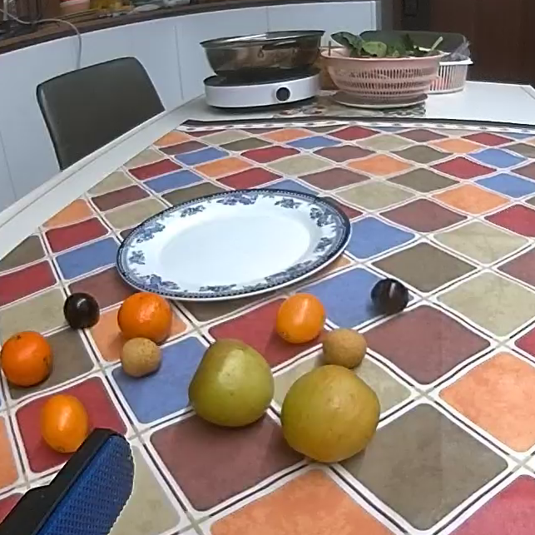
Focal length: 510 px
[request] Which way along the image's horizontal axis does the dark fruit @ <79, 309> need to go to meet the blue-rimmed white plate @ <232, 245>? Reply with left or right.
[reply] right
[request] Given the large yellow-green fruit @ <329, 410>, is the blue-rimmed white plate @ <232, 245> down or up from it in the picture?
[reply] up
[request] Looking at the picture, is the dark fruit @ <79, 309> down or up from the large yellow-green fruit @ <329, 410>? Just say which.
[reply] up
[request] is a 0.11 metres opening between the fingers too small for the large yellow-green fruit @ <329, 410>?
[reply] no
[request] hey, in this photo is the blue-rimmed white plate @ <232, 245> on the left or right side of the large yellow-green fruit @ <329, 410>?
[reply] left
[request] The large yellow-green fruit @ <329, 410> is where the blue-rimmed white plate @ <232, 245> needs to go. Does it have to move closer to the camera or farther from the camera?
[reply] closer
